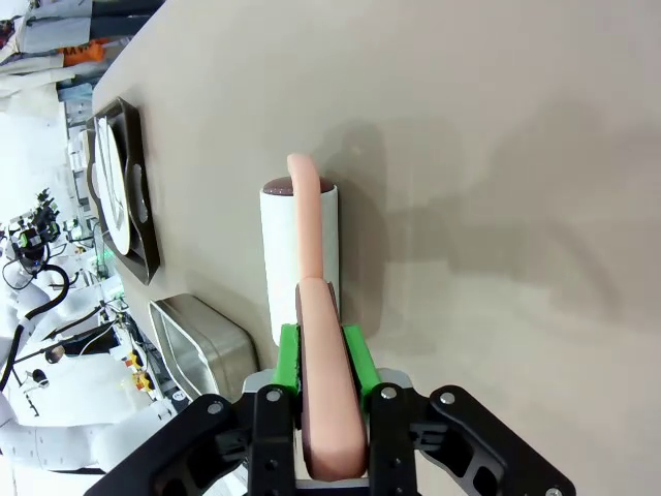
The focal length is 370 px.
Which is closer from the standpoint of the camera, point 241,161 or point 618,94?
point 618,94

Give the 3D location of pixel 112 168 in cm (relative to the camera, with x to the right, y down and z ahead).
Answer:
(-37.8, -14.5, 55.7)

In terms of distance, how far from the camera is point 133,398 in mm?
2418

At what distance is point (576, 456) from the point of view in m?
0.15

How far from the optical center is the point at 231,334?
0.36m

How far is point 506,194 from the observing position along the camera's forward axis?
0.15 metres

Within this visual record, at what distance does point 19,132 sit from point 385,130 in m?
4.28

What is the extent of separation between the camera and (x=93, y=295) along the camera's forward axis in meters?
1.59

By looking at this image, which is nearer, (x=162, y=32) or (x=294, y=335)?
(x=294, y=335)

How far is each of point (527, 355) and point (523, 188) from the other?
0.262 ft

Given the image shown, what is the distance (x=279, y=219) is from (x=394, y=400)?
112mm

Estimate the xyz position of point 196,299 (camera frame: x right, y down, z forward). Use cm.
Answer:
(-16.6, 5.6, 43.8)

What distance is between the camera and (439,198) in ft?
0.57

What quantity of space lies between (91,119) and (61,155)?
347.4 centimetres

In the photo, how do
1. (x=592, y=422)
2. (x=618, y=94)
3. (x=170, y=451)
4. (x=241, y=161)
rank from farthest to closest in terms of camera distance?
(x=241, y=161), (x=592, y=422), (x=618, y=94), (x=170, y=451)

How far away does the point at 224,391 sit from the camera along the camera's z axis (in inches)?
13.04

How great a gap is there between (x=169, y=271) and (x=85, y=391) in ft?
8.31

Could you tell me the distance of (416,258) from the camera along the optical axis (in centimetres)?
19.4

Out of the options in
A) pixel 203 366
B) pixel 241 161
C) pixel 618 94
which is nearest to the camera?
pixel 618 94

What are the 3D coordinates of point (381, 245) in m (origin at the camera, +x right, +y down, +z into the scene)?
(0.027, -0.005, 0.209)

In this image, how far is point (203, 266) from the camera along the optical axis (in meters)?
0.40

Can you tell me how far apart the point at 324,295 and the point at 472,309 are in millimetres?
76

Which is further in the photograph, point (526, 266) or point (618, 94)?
point (526, 266)
